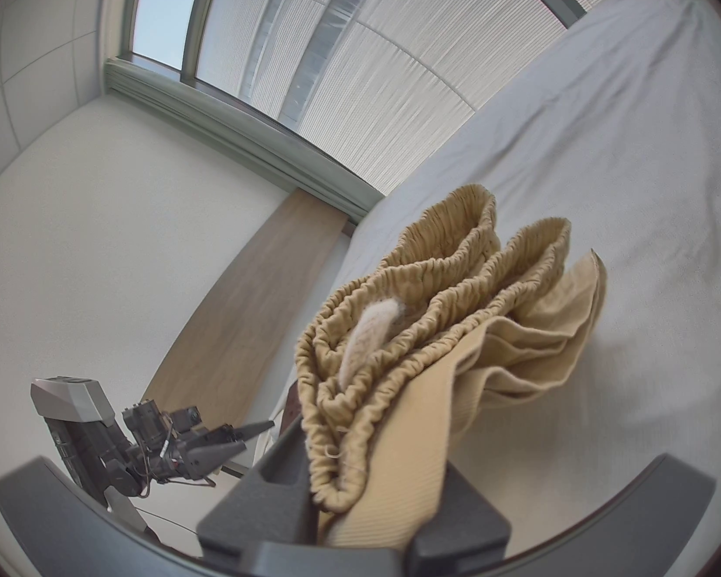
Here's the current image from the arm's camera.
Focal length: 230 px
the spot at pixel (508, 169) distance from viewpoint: 372 mm
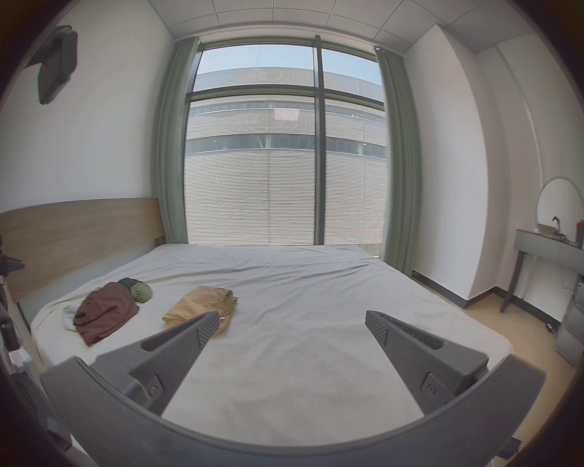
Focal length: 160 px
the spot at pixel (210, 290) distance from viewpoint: 609 mm
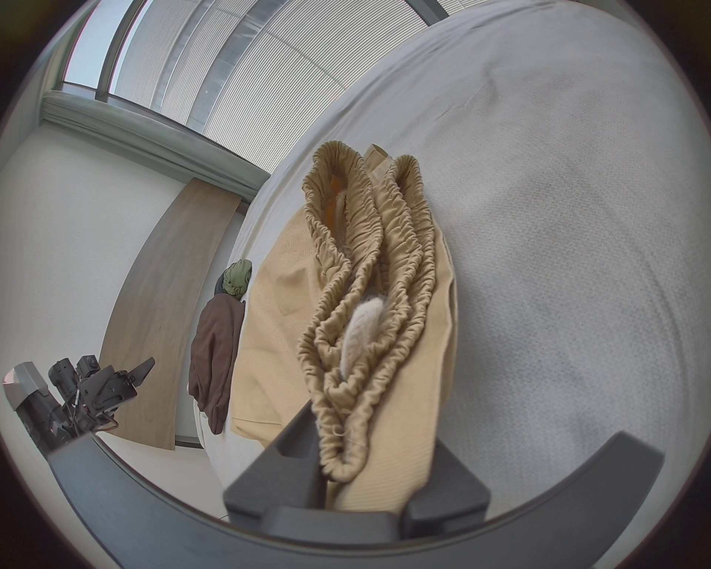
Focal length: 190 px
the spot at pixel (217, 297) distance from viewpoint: 462 mm
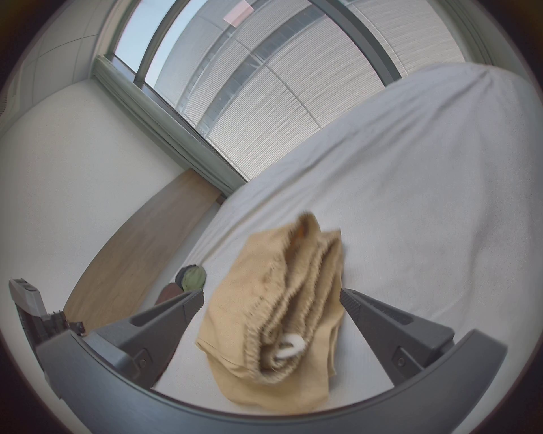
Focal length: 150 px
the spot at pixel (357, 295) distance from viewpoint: 75 mm
